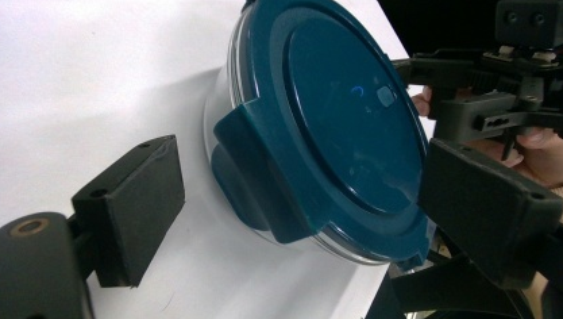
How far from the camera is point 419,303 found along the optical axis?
1.421 ft

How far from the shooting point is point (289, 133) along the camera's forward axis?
0.341 ft

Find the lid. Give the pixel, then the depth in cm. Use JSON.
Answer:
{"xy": [334, 112], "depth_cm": 12.8}

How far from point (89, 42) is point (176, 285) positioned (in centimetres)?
12.1

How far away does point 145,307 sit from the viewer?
0.116 metres

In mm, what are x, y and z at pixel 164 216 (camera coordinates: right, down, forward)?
(-36, 17, 89)

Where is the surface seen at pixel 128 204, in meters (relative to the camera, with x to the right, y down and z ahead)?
(-0.037, 0.011, 0.070)

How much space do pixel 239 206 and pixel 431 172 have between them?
2.68 inches

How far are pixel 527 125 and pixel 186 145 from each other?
0.601 feet

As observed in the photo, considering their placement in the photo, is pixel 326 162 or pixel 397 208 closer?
pixel 326 162

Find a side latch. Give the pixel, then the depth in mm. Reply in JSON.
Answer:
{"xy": [257, 176], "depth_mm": 99}

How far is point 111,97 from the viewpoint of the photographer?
13.7 cm

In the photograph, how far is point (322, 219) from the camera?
0.100 metres

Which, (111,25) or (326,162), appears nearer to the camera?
(326,162)

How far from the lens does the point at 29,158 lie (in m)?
0.108

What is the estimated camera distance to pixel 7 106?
11.0 centimetres

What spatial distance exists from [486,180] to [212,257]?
118 mm

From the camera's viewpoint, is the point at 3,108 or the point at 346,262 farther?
the point at 346,262

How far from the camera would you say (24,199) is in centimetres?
10.4
